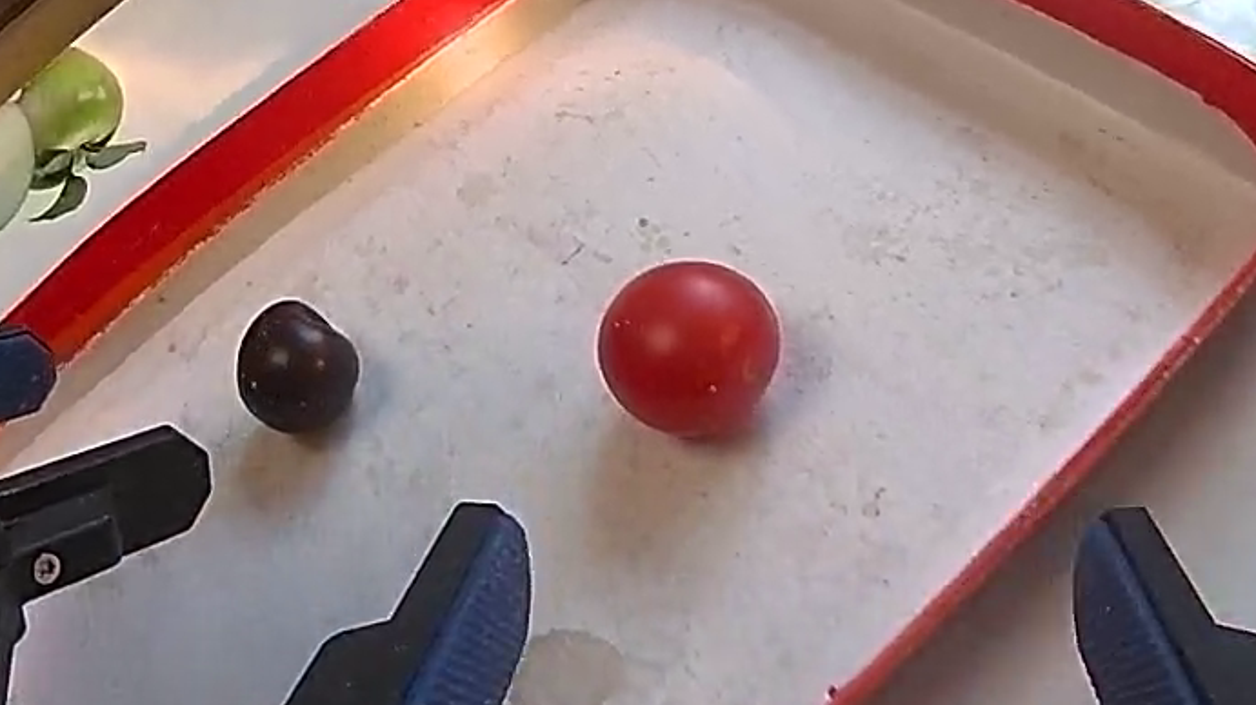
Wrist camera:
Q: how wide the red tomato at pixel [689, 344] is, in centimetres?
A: It's about 3.1 centimetres across.
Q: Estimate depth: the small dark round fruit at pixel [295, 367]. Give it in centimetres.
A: It's about 21.4 centimetres away.
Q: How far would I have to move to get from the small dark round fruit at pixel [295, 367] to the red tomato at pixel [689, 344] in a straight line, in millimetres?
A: It's about 88 millimetres.
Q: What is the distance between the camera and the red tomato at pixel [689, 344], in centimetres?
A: 19.3 centimetres from the camera.
